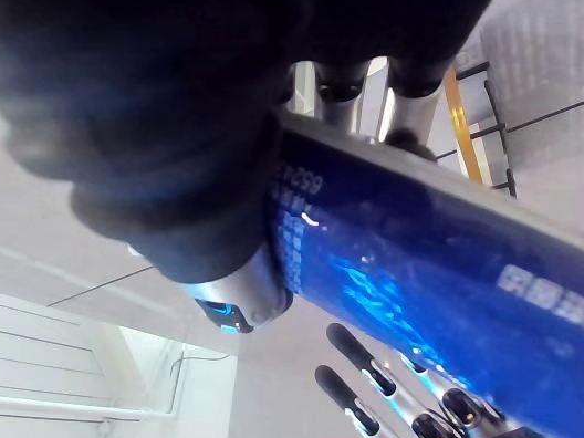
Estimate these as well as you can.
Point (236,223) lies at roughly 7.4 centimetres from the camera.
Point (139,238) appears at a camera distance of 7.1 centimetres.
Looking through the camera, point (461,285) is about 7.2 centimetres away.
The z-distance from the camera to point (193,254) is 7.5 centimetres.
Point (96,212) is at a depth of 6.6 centimetres.
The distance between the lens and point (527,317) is 6.8 centimetres.
